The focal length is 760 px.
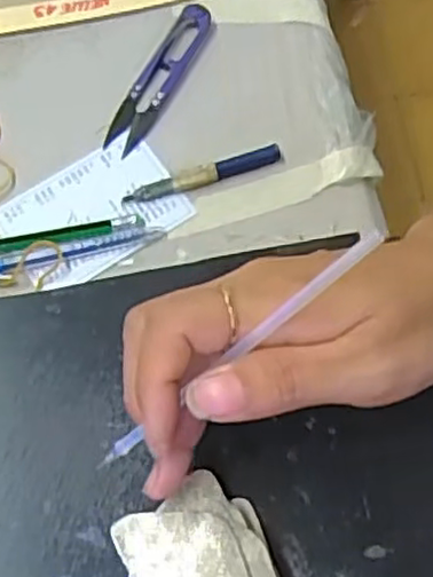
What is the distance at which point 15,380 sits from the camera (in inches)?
12.89

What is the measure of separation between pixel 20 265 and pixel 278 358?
0.202 meters

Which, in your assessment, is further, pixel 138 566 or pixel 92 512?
pixel 92 512

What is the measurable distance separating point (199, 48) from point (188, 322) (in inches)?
10.49

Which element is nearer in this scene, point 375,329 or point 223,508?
point 375,329

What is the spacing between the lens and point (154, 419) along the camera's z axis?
241mm

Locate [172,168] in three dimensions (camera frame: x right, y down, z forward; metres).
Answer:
(-0.025, -0.064, 0.421)

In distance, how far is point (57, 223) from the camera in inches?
16.05

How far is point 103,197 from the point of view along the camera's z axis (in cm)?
41.6

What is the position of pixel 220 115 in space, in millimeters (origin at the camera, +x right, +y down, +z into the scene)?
(1, -95, 435)

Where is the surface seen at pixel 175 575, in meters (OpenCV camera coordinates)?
(-0.015, 0.109, 0.278)

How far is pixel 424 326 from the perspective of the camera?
0.250 metres

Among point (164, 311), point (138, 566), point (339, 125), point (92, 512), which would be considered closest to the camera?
point (164, 311)

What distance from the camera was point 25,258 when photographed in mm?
396

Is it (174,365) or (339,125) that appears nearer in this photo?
(174,365)

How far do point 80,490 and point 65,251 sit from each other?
13.9cm

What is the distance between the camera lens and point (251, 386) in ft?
0.775

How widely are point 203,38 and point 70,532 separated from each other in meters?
0.294

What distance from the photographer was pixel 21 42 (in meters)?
0.452

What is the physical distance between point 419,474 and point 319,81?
232 mm

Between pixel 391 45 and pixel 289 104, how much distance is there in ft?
3.488

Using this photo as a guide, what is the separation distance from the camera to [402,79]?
139.2 cm

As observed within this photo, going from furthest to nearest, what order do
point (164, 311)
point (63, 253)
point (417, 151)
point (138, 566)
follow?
point (417, 151)
point (63, 253)
point (138, 566)
point (164, 311)
